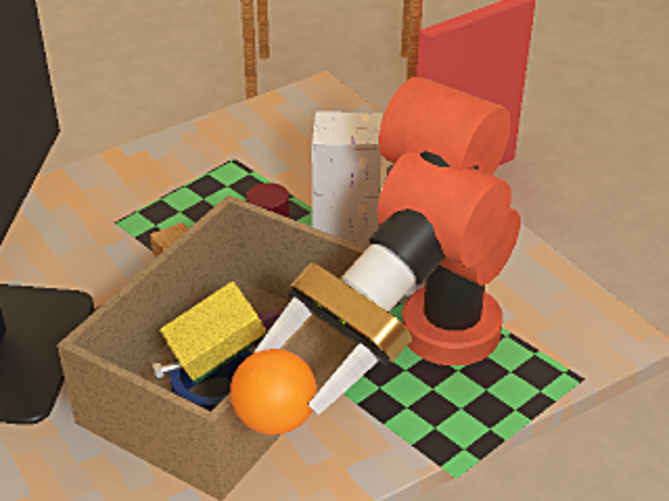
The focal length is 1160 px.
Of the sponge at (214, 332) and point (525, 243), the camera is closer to the sponge at (214, 332).
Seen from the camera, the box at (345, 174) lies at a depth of 1.3 m.
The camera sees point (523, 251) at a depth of 1.5 m.
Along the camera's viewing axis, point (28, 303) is 1.4 m out.
